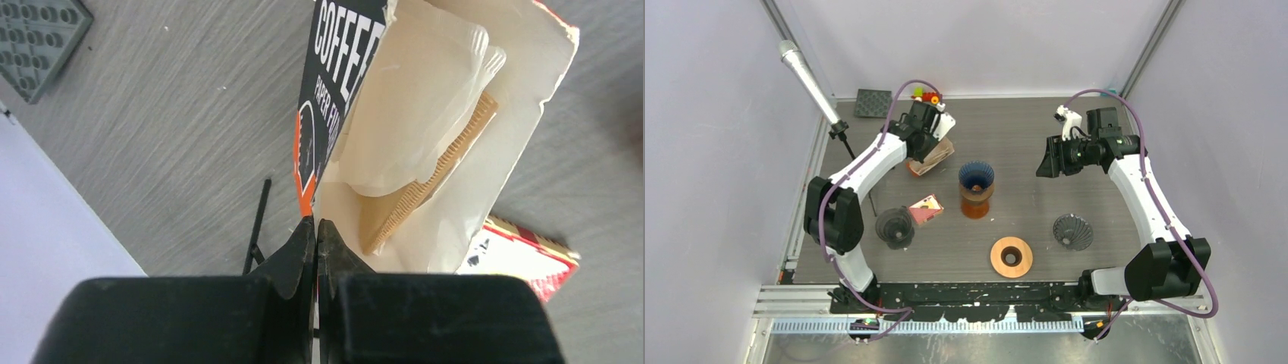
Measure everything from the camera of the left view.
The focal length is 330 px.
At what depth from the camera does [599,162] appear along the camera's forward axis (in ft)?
0.672

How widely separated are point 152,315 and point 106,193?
0.446 meters

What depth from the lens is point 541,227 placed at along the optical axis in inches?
9.14

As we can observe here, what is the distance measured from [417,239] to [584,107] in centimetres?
13.9

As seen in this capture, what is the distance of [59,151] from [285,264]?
0.455 metres

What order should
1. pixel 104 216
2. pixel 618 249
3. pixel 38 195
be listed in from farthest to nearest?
1. pixel 38 195
2. pixel 104 216
3. pixel 618 249

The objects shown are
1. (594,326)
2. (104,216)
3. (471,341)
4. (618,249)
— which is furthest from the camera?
(104,216)

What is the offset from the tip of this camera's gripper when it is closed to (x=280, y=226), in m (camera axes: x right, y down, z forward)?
(-0.037, 0.024, 0.170)

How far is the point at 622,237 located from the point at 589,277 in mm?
37

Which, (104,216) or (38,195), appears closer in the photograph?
(104,216)

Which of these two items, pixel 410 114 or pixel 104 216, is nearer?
pixel 410 114

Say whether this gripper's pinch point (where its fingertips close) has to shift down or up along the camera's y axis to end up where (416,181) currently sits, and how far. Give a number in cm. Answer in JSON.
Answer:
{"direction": "up", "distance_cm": 1.9}

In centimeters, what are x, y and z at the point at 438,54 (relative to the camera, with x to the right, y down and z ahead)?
(3.8, -4.2, 10.5)

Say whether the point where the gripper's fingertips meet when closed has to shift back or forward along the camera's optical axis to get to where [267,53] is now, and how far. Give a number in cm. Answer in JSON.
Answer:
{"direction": "forward", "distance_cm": 10.9}

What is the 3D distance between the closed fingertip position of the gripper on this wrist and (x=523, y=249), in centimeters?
16.0

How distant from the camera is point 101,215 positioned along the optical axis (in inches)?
16.69

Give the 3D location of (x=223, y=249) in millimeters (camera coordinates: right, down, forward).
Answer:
(-108, 72, 363)

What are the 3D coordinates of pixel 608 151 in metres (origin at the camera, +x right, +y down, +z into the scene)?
(0.178, -0.020, 0.201)

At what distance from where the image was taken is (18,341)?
370mm

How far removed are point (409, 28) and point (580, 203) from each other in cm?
19.3

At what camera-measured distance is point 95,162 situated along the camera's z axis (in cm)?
38.8

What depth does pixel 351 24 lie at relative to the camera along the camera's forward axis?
10.9cm

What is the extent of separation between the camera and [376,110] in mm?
121

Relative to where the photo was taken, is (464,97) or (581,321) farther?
(581,321)

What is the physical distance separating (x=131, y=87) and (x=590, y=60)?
0.371 m

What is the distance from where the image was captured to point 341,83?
0.114 metres

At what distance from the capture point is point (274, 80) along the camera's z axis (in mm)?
264
